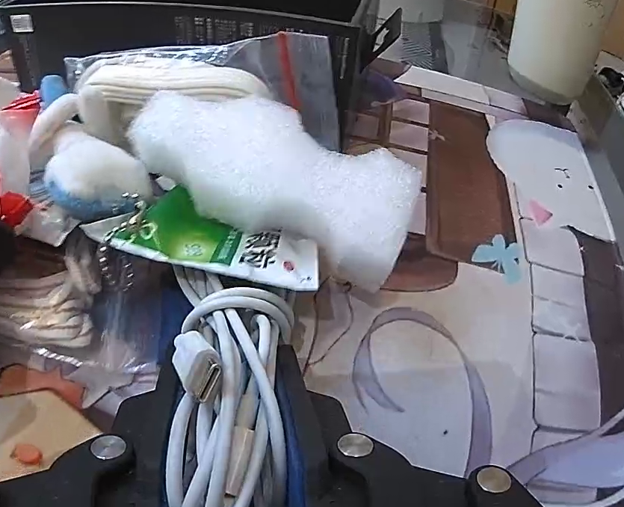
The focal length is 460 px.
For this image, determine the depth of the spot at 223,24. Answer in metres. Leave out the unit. 0.158
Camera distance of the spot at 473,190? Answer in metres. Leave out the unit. 0.214
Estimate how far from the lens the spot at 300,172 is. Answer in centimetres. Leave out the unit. 13.1
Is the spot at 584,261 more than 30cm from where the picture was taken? No
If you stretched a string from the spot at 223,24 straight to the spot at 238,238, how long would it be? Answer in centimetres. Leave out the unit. 8.8
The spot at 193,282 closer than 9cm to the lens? No
